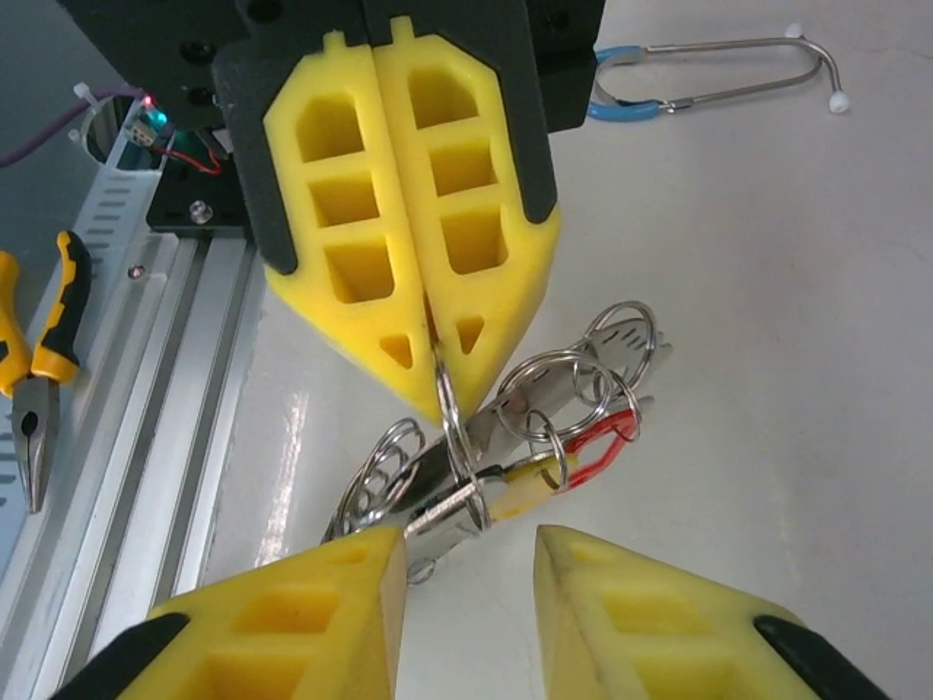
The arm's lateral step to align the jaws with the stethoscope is 9.0 cm to the right.
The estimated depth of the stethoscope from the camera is 37.6 cm.
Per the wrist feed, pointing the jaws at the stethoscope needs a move up.
